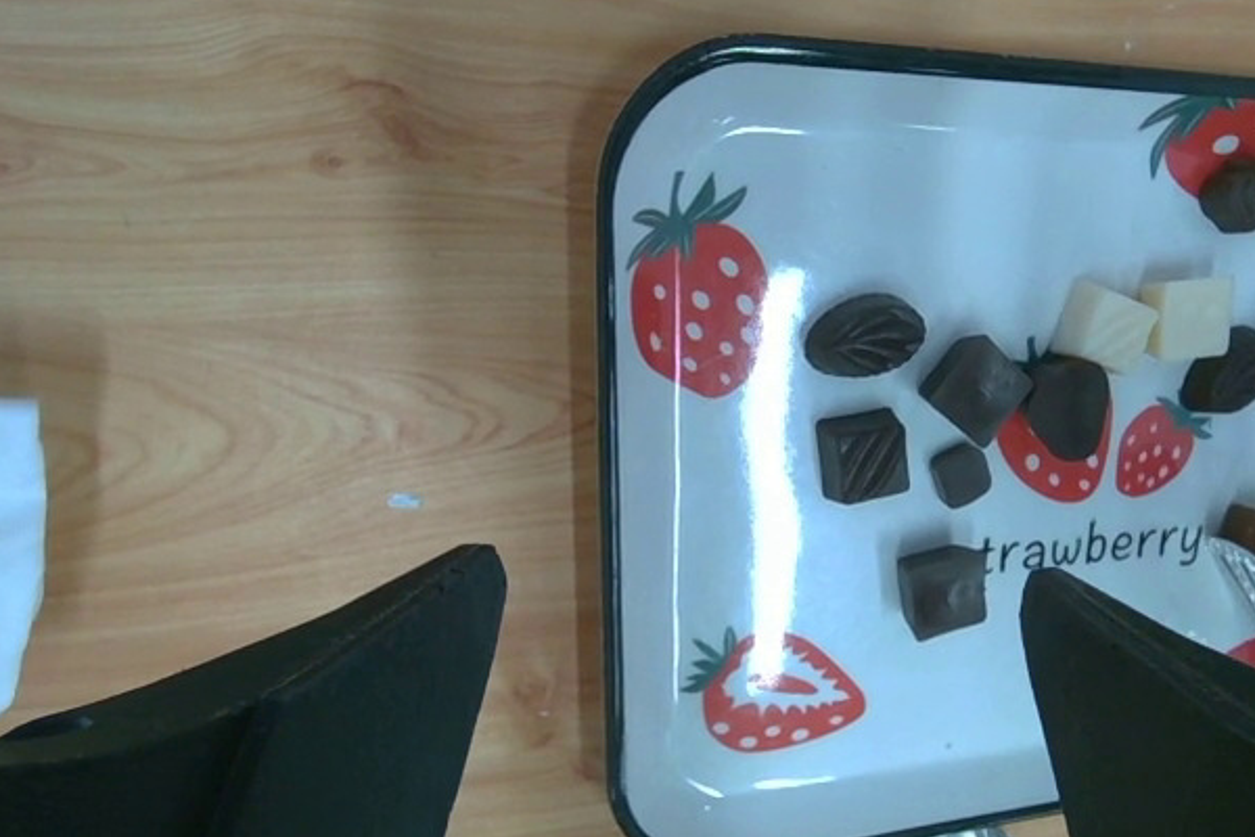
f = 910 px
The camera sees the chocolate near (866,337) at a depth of 10.7 in.
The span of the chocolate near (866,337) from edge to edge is 0.9 in.
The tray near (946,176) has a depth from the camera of 10.8 in.
